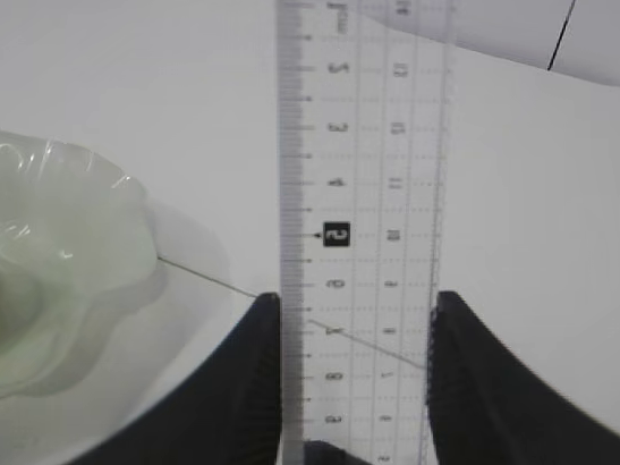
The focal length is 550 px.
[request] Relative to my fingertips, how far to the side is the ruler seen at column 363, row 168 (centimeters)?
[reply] Something like 0.2 cm to the right.
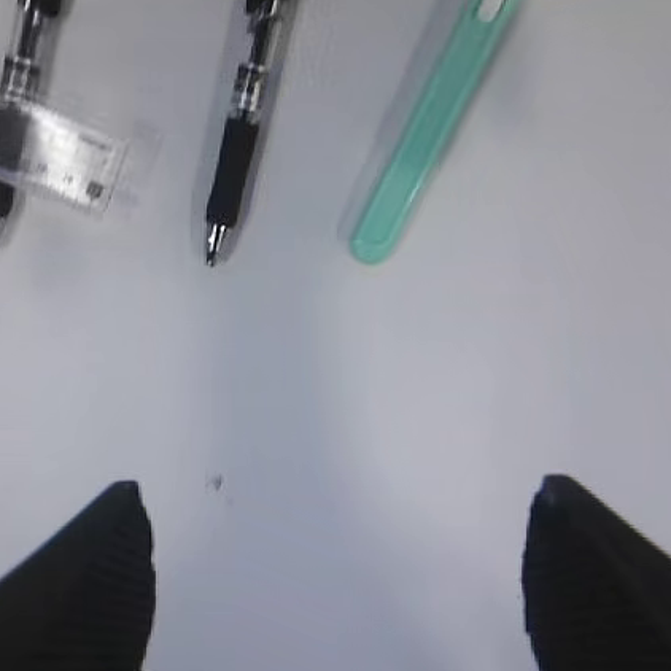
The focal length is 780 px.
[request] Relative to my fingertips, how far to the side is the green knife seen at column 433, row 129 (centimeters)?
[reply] Something like 3.8 cm to the right.
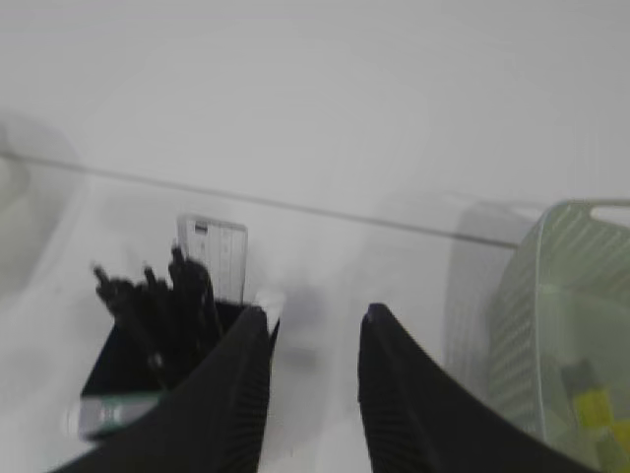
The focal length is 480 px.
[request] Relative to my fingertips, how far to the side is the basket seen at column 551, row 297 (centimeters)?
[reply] Something like 18.5 cm to the right.
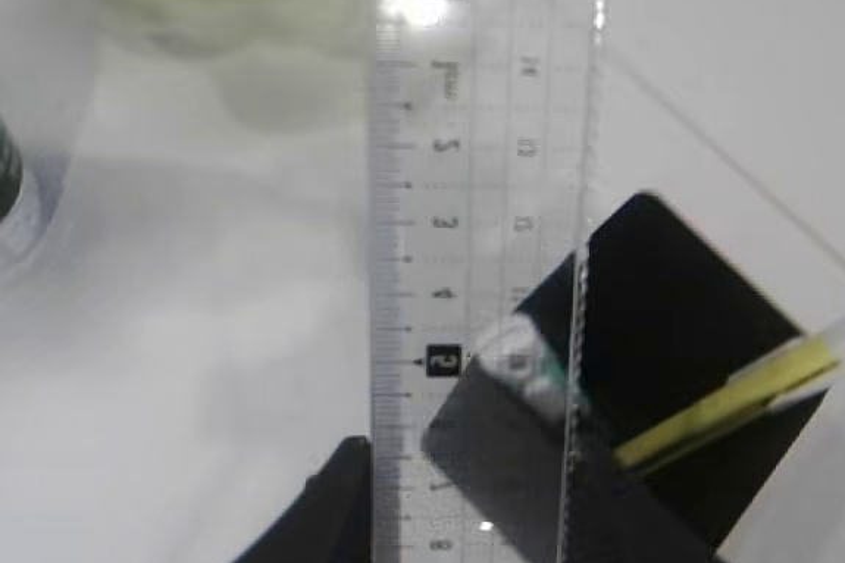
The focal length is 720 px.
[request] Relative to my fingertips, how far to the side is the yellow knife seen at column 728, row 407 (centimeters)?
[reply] Something like 7.6 cm to the right.
